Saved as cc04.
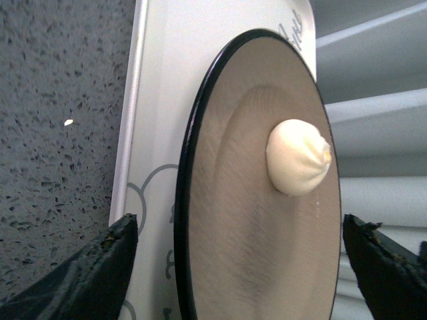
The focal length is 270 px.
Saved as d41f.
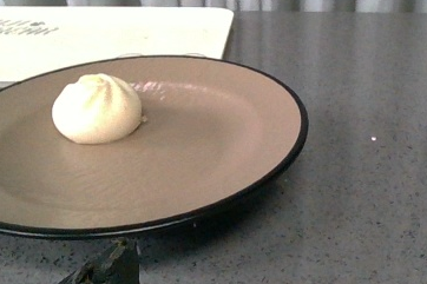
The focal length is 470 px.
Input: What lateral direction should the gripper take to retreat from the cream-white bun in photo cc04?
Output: Left
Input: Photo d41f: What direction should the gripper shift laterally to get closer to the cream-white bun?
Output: Left
